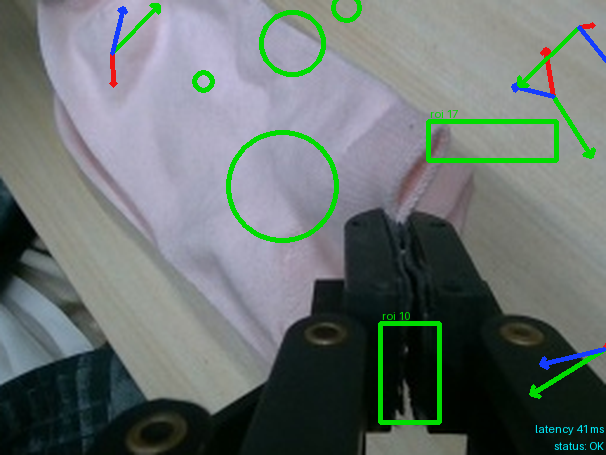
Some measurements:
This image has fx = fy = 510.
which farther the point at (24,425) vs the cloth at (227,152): the point at (24,425)
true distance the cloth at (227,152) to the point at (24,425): 142 mm
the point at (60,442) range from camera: 216 mm
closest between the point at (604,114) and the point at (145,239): the point at (604,114)
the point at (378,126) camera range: 122 mm
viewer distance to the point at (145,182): 190 mm
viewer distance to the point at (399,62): 191 mm
